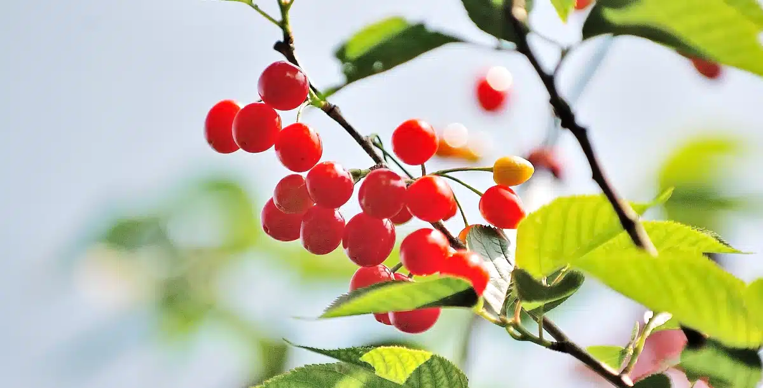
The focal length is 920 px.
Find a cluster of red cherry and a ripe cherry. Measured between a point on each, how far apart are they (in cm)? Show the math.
Cluster of red cherry: pixel (374, 194), depth ≈ 21.1 cm
Ripe cherry: pixel (367, 240), depth ≈ 21.8 cm
Difference in the image plane ≈ 1.1 cm
Depth difference = 21.8 - 21.1 = 0.7 cm
Total distance = sqrt(difference in the image plane^2 + depth difference^2) = sqrt(1.1^2 + 0.7^2) = 1.3 cm
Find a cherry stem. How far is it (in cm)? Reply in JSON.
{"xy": [462, 170], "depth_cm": 22.6}
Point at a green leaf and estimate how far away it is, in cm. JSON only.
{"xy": [568, 231], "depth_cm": 18.7}
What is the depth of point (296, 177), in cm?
23.1
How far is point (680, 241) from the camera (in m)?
0.20
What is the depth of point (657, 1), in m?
0.17
